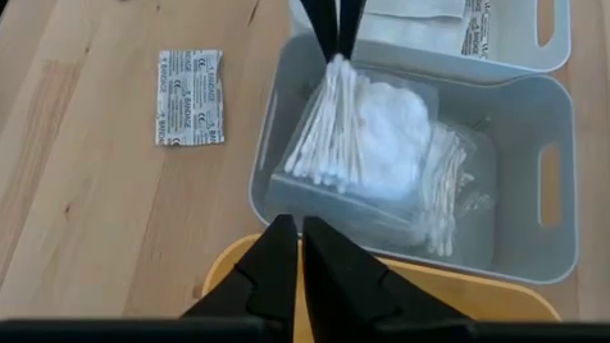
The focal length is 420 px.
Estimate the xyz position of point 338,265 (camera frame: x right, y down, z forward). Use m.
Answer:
(0.006, 0.017, 0.078)

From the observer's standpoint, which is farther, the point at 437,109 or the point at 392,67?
the point at 437,109

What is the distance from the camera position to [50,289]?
0.290 m

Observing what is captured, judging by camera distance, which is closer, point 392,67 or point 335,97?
point 335,97

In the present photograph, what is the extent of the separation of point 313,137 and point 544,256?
161 mm

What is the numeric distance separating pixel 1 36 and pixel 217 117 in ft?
0.711

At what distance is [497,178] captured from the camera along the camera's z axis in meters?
0.335

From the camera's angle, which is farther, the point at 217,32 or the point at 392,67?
the point at 217,32

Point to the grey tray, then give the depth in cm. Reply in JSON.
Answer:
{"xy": [549, 192], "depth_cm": 28.5}

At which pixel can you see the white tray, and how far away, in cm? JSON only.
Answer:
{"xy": [496, 13], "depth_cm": 38.6}

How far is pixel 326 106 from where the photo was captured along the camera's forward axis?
0.246 m

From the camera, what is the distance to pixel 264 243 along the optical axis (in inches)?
3.37

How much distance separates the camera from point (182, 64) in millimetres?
356

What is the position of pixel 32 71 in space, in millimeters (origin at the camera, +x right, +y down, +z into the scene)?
(-240, -89, 341)

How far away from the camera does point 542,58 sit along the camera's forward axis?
1.032 ft

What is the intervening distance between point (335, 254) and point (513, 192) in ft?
0.899

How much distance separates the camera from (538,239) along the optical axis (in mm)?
279

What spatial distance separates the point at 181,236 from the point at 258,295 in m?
0.264

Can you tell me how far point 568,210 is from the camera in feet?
0.872
